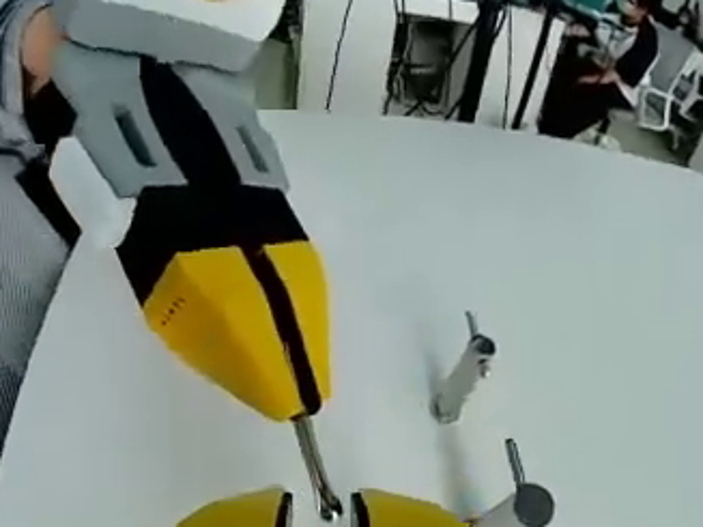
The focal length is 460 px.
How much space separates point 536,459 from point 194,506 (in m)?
0.187

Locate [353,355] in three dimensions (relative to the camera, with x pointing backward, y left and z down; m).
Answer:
(-0.269, -0.002, 0.055)

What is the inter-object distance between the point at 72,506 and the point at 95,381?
7.8 cm

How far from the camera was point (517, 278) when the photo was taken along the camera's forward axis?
342mm

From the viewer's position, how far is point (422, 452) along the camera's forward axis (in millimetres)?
227

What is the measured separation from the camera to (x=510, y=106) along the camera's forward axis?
199.5cm

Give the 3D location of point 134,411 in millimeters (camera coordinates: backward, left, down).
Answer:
(-218, 117, 81)

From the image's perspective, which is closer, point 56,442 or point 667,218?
point 56,442

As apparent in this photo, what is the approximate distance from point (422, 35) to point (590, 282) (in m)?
2.454

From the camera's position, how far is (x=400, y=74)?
2.459 meters

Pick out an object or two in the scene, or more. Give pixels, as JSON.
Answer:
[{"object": "cotter pin", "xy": [317, 465]}]

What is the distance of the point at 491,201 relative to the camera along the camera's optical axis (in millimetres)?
420

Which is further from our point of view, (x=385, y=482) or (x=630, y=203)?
(x=630, y=203)

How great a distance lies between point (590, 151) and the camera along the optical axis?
567 mm

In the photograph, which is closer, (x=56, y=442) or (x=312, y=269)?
(x=312, y=269)

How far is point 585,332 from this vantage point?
0.310 meters

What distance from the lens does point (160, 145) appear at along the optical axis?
120 millimetres

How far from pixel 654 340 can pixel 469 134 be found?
1.054ft
